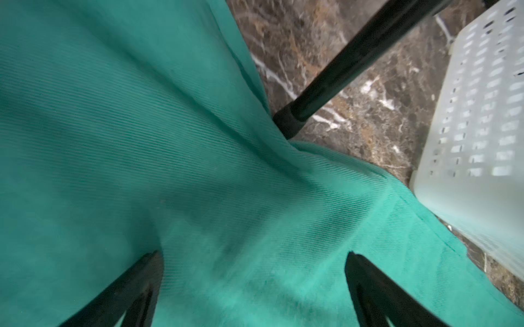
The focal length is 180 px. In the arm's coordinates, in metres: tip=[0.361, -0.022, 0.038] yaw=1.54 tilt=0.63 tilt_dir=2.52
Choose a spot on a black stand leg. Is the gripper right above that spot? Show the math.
Black stand leg: pixel (354, 62)
Where the gripper would land: (244, 245)
Gap right in the image ~ 0.026 m
Gap up in the image ~ 0.087 m
Image right, in the arm's axes = (cos(yaw), sin(yaw)) = (cos(1.54), sin(1.54)) = (0.031, 1.000)
Image up, in the arm's axes = (-sin(yaw), cos(yaw)) = (-1.000, 0.031)
Move = gap right * image right + gap up * image up = 0.026 * (0.031, 1.000) + 0.087 * (-1.000, 0.031) = (-0.086, 0.029) m
New position = tip + move = (0.361, -0.022) + (-0.086, 0.029) = (0.275, 0.007) m
Distance to move = sqrt((-0.086)**2 + 0.029**2) = 0.091 m
Lined up (within 0.02 m)? 0.091 >= 0.02, so no
